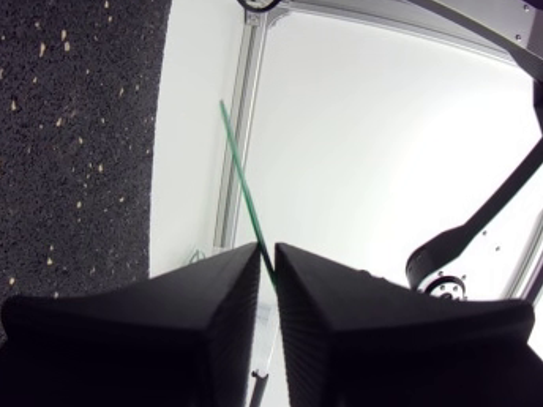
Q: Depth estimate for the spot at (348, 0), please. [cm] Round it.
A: It's 56 centimeters away.
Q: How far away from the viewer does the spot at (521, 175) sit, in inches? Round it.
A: The camera is 11 inches from the spot at (521, 175).
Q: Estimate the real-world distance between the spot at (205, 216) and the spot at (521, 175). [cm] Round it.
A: Just about 54 centimeters.
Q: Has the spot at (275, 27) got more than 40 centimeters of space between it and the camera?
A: Yes.
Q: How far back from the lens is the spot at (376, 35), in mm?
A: It's 616 millimeters away.
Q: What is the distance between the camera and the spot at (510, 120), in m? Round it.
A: Depth: 0.63 meters.
